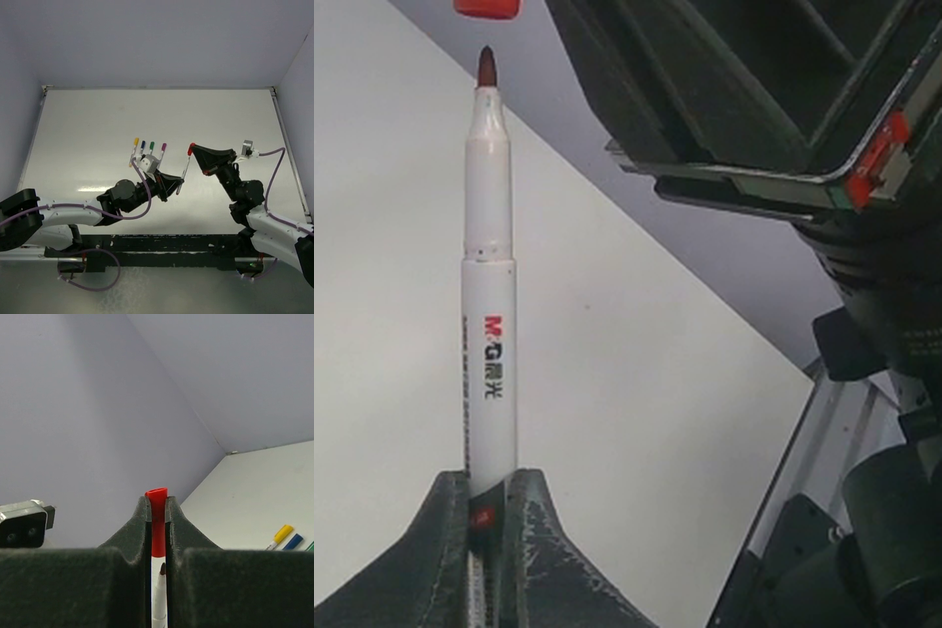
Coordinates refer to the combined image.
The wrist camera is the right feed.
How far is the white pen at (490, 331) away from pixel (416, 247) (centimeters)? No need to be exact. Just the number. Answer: 37
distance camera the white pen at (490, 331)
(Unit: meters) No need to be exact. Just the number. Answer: 0.12
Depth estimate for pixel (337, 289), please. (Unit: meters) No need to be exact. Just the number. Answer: 0.41
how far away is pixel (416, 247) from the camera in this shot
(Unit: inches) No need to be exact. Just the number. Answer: 19
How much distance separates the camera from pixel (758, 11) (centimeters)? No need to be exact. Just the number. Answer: 15
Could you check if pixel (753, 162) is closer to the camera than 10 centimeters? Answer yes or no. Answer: no
